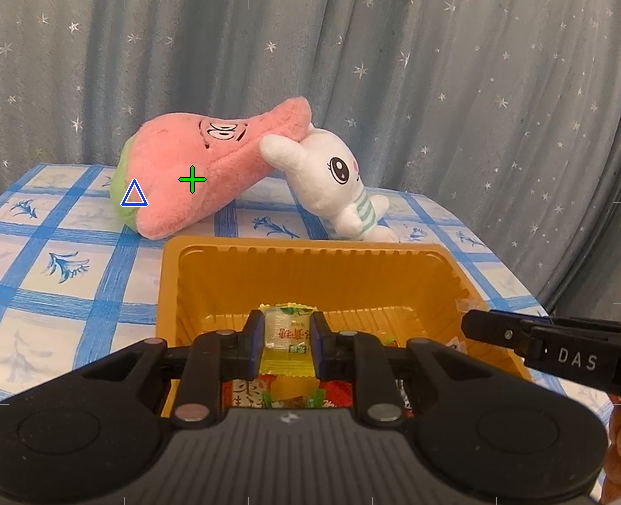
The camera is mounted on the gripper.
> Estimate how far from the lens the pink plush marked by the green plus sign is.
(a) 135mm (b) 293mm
(b) 293mm
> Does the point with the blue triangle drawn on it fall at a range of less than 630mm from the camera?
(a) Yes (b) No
(a) Yes
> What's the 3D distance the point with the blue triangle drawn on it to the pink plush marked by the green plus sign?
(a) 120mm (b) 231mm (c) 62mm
(c) 62mm
